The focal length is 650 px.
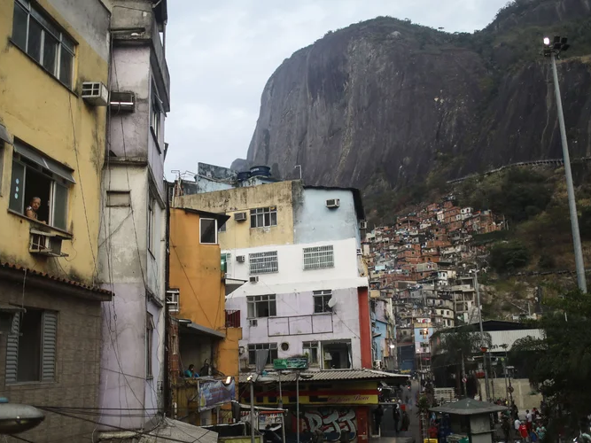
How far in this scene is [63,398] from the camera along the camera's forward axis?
375 inches

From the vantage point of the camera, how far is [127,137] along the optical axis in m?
12.4

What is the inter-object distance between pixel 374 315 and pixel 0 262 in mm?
32707

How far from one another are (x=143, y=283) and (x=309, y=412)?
20.3 metres

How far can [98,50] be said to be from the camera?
11865 mm

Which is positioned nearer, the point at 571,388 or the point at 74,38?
the point at 74,38

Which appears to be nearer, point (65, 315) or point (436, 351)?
point (65, 315)

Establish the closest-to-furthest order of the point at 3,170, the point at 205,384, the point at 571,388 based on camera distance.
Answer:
the point at 3,170, the point at 571,388, the point at 205,384

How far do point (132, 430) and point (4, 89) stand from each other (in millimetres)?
5691

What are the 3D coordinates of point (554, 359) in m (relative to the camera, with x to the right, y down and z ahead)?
(5.59, 2.98, 14.14)

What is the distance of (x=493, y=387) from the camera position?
1813 inches

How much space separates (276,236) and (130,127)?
20.8 metres

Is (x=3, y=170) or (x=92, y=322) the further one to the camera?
(x=92, y=322)

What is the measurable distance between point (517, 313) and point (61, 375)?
234 ft

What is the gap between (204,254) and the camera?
2282cm

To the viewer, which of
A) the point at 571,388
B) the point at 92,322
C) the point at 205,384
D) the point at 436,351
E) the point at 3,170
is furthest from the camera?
the point at 436,351

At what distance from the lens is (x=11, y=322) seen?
829 cm

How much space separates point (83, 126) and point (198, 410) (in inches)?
308

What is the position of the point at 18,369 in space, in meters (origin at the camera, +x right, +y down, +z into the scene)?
(-3.77, 2.00, 8.74)

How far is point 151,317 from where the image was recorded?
43.3 feet

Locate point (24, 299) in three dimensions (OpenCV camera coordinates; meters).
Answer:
(-3.63, 1.04, 8.63)

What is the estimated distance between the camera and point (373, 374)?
90.2ft

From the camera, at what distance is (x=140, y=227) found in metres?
12.0
